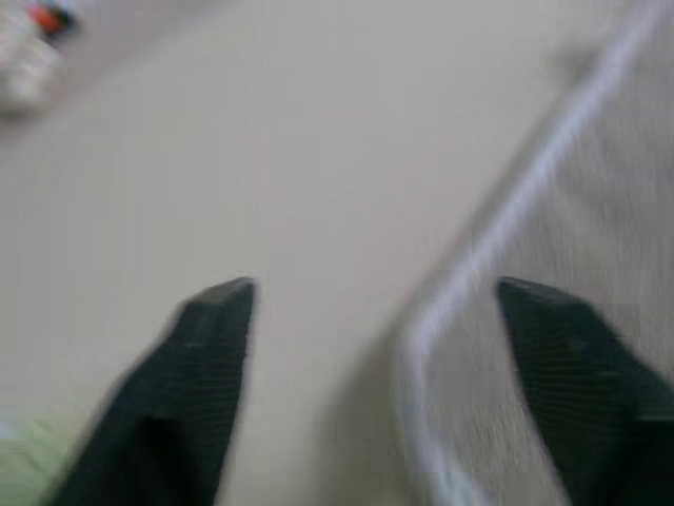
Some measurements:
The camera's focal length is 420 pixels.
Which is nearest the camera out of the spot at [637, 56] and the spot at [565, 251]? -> spot at [565, 251]
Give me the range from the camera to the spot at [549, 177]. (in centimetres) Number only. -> 17.2
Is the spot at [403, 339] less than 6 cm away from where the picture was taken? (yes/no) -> no
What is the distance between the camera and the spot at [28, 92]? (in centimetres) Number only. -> 33.1
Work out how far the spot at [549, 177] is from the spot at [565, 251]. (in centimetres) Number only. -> 3.9
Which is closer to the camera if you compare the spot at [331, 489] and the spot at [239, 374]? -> spot at [239, 374]
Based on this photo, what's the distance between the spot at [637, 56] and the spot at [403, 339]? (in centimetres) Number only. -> 19.8
